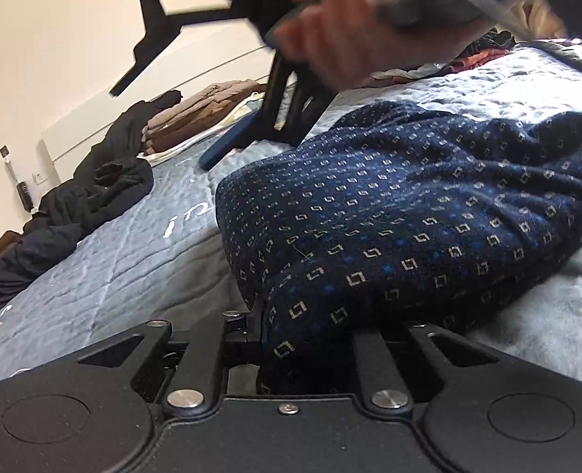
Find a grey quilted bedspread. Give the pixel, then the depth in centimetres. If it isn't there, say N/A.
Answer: x=101, y=274, 42 cm
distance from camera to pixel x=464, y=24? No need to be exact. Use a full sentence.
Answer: Pixel x=464, y=24 is at a depth of 11 cm.
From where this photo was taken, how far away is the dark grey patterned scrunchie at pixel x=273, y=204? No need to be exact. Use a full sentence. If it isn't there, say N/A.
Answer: N/A
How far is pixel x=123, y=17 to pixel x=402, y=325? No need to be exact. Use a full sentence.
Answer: Pixel x=402, y=325 lies at a distance from pixel x=123, y=17 of about 211 cm.
